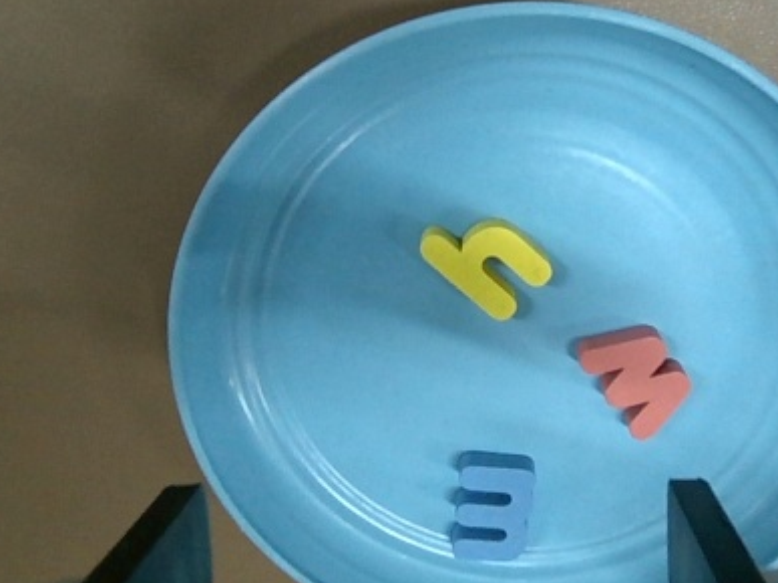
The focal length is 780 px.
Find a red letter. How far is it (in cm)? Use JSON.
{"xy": [634, 378], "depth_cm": 22.7}
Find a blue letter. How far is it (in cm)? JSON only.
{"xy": [495, 503], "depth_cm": 24.3}
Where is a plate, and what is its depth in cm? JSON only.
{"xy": [324, 123], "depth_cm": 20.2}
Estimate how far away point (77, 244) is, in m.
0.228
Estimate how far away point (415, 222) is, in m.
0.220
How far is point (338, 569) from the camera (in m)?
0.239
